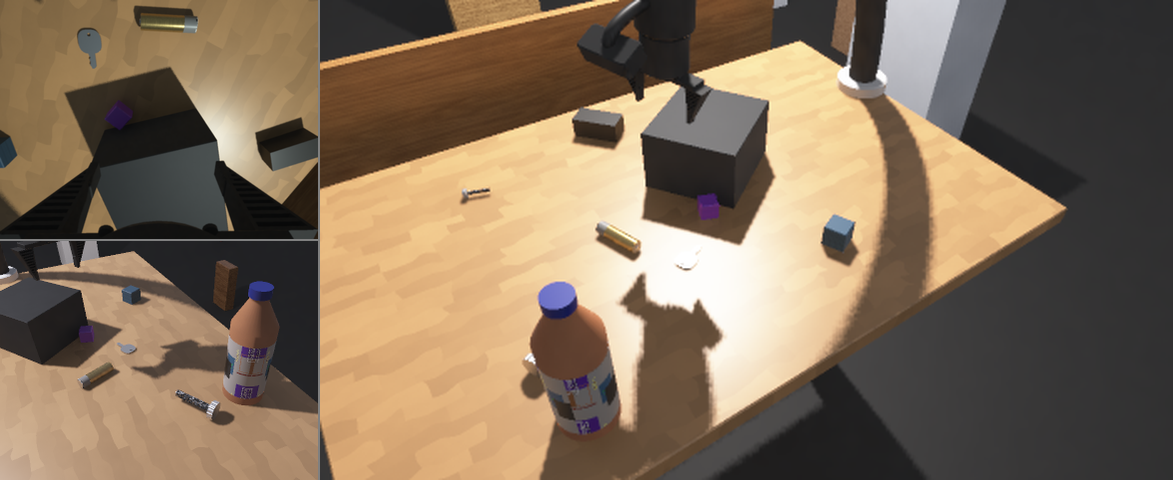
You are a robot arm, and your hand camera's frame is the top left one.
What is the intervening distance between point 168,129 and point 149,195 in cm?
7.9

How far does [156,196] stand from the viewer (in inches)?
8.97

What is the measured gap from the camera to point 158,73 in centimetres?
26.4

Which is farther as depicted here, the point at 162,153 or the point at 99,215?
the point at 99,215

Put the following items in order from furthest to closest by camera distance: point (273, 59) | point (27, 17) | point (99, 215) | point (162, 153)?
point (99, 215), point (273, 59), point (27, 17), point (162, 153)

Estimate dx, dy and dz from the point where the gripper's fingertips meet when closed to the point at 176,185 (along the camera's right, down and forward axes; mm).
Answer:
(20, 43, 100)

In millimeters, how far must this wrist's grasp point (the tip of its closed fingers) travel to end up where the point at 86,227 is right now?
330

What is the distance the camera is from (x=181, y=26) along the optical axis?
8.90 inches

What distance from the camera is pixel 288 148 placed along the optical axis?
0.288 metres

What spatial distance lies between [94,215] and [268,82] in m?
0.362

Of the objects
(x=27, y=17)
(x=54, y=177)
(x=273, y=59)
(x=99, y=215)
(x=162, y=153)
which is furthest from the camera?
(x=99, y=215)

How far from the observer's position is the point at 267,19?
0.245 metres

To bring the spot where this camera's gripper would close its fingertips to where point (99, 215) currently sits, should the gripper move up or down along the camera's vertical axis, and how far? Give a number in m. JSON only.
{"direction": "down", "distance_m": 0.144}

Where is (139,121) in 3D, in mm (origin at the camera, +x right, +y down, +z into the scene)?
(-28, 3, 290)

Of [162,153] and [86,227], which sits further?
[86,227]

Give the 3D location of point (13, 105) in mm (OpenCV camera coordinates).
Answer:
(-197, -19, 269)

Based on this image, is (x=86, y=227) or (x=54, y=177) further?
(x=86, y=227)

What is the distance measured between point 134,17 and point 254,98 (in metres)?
0.197

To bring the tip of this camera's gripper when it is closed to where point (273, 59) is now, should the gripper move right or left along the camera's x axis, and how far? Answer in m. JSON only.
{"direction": "right", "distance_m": 0.153}

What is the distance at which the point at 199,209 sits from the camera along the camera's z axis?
0.241 meters

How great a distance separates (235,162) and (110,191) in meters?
0.213

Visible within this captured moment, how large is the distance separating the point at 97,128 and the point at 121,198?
0.111 metres

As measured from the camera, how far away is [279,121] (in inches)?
12.00

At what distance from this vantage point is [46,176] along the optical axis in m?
0.319

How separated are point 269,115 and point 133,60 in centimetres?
21.7

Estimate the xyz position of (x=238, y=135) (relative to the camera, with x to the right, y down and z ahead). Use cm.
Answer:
(12.4, 2.5, 31.1)

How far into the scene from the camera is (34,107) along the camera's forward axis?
272 mm
